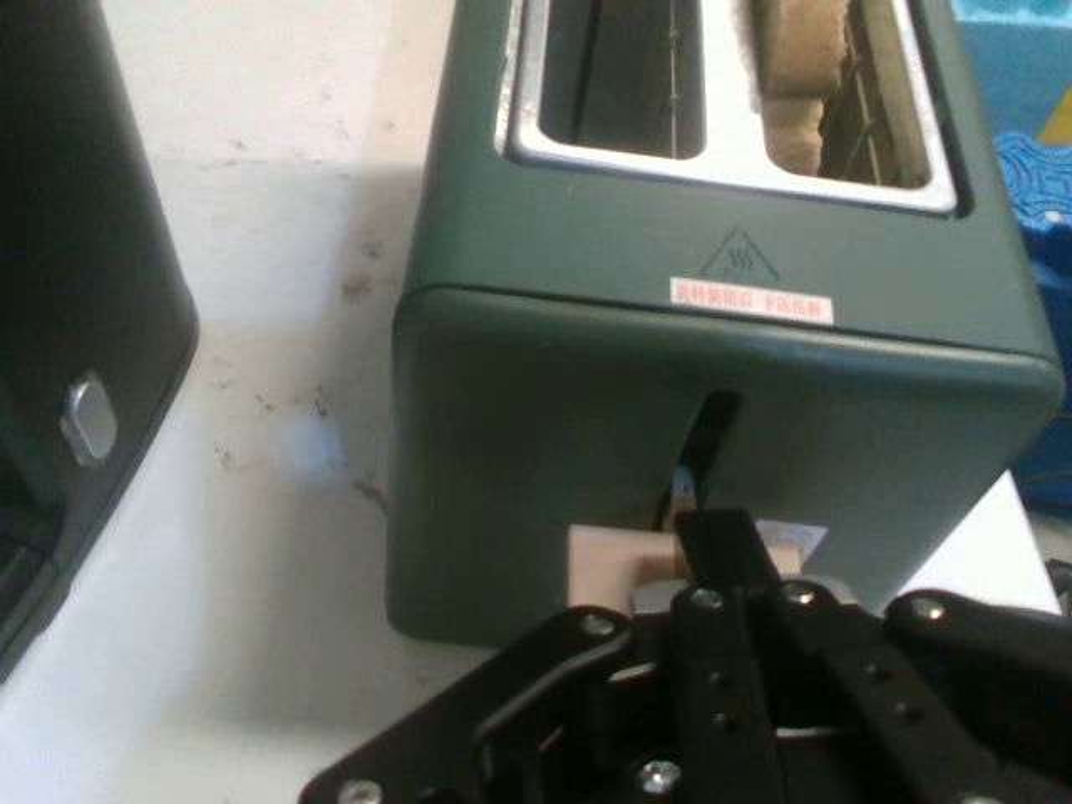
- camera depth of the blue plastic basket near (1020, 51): 1007 millimeters.
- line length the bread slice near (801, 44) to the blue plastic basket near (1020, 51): 945 millimeters.
